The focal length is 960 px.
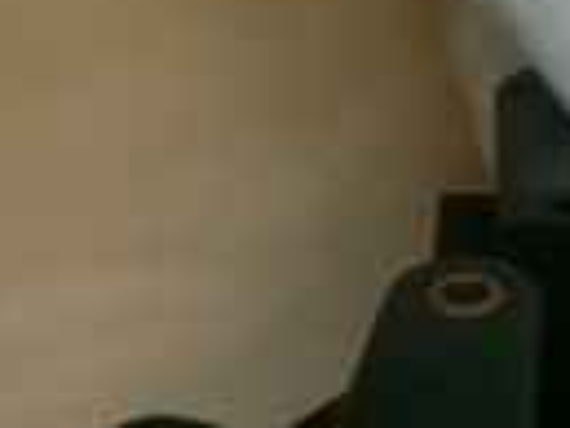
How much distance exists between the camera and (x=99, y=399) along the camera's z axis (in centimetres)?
17.1

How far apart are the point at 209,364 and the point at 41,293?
32 millimetres

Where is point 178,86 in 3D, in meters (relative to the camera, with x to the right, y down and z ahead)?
(-0.019, -0.025, 0.189)

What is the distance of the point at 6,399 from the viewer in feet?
0.569

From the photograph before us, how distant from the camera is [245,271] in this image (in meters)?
0.172

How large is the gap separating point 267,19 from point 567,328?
0.412ft

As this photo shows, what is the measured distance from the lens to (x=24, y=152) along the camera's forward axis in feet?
0.622

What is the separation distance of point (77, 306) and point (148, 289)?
0.012 m

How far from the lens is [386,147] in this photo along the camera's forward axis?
0.580 ft

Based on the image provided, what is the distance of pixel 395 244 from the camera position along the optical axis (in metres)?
0.170

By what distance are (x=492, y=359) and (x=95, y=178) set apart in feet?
0.424

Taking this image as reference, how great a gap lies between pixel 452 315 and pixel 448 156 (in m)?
0.107

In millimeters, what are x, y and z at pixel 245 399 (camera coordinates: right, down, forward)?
(-5, 30, 165)

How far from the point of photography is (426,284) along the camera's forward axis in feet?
0.244

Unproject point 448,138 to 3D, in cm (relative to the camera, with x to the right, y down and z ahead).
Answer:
(3.0, -1.4, 17.6)

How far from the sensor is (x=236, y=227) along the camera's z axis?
17.6 cm

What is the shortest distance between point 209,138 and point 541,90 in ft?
0.287

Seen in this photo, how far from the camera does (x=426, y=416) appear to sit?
0.061 metres
